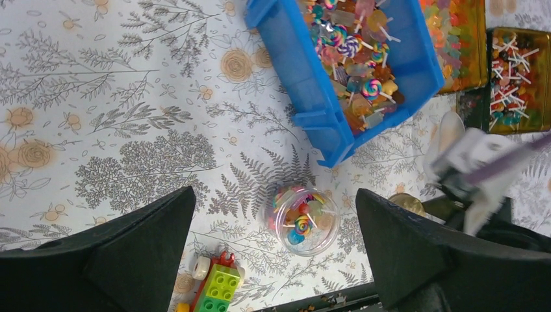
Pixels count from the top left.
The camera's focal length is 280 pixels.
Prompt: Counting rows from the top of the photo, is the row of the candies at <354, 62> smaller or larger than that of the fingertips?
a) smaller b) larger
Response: a

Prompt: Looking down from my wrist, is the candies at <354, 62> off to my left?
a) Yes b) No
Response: b

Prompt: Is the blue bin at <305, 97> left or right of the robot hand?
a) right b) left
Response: a

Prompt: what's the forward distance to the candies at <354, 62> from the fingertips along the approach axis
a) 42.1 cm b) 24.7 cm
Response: b

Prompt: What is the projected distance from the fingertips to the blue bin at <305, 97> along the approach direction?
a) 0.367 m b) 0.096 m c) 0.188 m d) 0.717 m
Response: c

